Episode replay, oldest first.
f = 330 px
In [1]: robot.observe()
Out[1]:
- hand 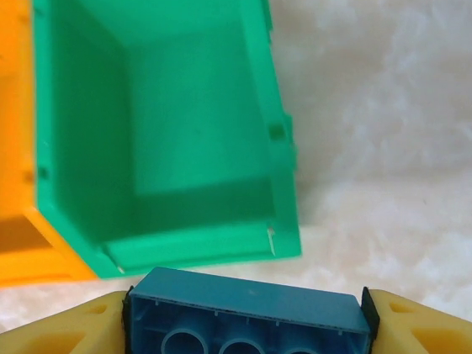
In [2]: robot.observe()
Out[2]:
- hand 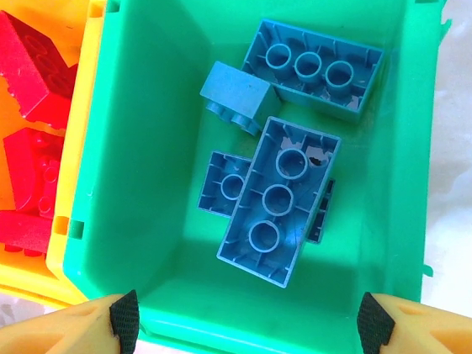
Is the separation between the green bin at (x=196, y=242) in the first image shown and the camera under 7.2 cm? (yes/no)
no

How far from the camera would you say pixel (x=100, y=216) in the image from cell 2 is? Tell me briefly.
Close to 13.4 cm.

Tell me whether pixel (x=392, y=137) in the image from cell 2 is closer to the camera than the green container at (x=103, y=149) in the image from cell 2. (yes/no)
yes

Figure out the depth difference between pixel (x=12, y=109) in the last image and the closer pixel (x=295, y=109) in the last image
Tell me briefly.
Looks like 3.5 cm.

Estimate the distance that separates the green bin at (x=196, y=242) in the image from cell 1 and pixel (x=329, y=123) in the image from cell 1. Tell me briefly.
That's roughly 11.5 cm.

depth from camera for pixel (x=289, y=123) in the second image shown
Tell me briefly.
About 13.8 cm.

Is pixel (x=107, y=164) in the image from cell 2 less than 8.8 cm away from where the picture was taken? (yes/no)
no

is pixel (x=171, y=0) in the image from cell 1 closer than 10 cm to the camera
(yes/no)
no

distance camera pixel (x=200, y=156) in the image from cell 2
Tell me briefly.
Somewhere near 20.1 cm.

